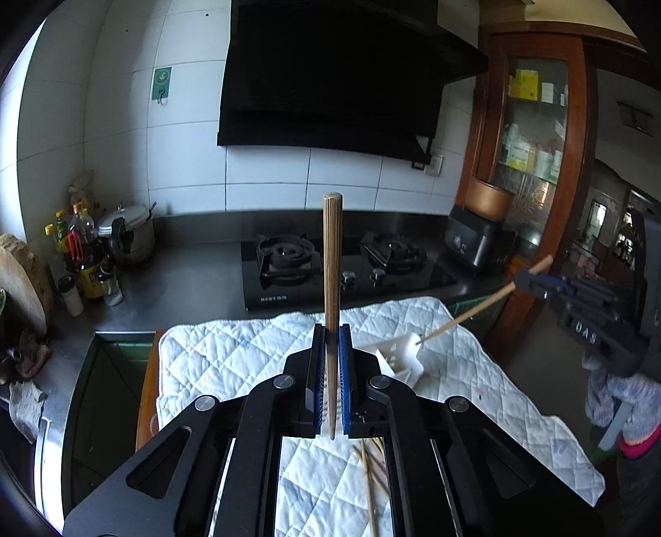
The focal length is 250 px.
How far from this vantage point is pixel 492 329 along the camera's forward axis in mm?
1083

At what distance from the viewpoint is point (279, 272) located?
0.768 m

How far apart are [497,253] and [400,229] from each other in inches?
19.27

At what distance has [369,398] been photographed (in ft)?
0.247

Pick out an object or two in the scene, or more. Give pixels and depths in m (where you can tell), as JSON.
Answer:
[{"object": "brown chopstick", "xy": [331, 289], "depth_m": 0.106}, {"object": "quilted white cloth", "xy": [231, 364], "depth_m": 0.440}, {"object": "white utensil holder", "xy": [402, 355], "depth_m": 0.388}, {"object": "stove", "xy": [342, 268]}]

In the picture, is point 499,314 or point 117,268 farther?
point 499,314

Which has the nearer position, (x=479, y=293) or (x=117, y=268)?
(x=117, y=268)

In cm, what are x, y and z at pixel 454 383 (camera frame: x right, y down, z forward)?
(25.2, 24.2, 45.0)

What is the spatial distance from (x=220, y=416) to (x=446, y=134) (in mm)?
1366

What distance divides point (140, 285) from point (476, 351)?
96.3 cm

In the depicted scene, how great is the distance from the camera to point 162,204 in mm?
811

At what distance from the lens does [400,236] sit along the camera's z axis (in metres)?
1.052

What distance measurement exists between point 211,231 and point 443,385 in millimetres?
925

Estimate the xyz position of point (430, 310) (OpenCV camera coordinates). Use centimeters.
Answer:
(27.0, 12.0, 66.7)

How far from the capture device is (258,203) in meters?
0.959

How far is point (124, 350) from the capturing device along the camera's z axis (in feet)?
1.560

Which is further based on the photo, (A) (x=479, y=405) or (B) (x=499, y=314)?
(B) (x=499, y=314)

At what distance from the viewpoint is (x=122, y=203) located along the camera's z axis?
72.8 centimetres
